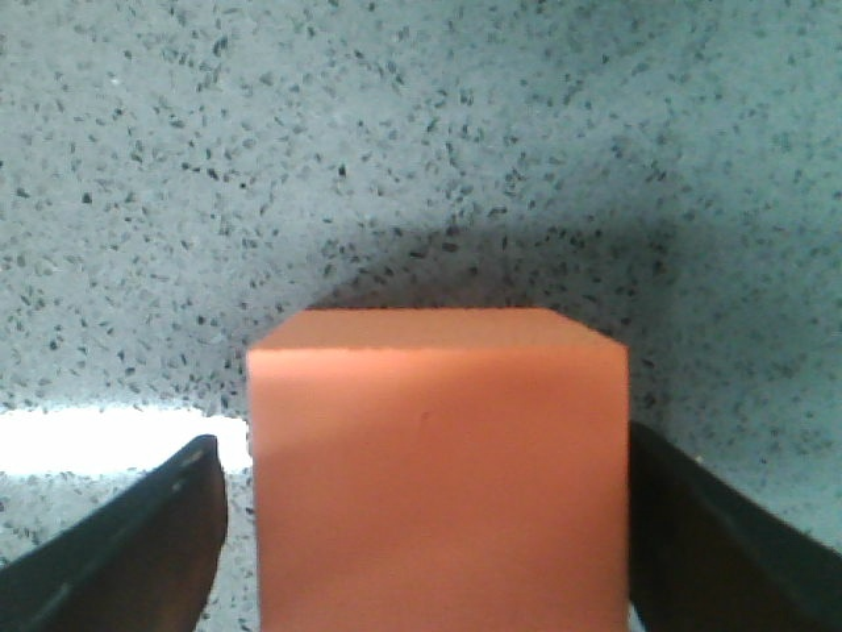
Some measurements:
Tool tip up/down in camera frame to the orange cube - up
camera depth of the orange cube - 10.1 cm
